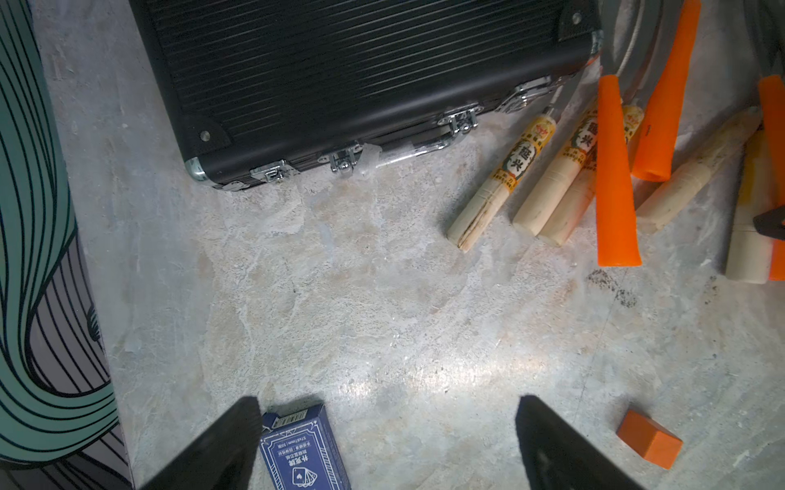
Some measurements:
<question>Relative to the small orange cube at (650, 439), does the gripper go toward or away from it when sliding slightly right in the camera's view?</question>
<answer>toward</answer>
<question>Would the test x > width / 2 evaluate to true for the small orange cube at (650, 439)?</question>
<answer>yes</answer>
